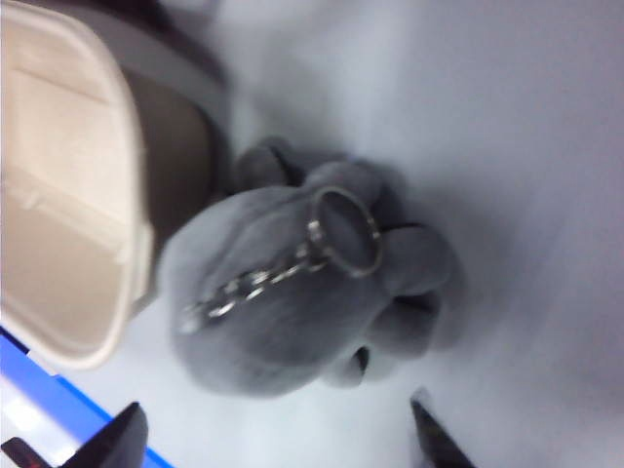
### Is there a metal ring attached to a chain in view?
Yes, a key ring on a chain.

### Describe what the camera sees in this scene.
A soft grey plush toy with a metal chain and key ring lies on a pale surface. An open beige container stands to its left, and a bright blue and white object is in the lower left corner. Dark, blurry gripper tips show at the bottom edge.

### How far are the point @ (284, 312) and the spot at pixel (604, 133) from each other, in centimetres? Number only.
8.7

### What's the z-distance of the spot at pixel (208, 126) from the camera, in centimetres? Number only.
16.5

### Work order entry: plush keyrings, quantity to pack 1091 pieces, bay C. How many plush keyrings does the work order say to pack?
1091 pieces

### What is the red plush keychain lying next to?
The plush is grey, not red; it's beside a beige container.

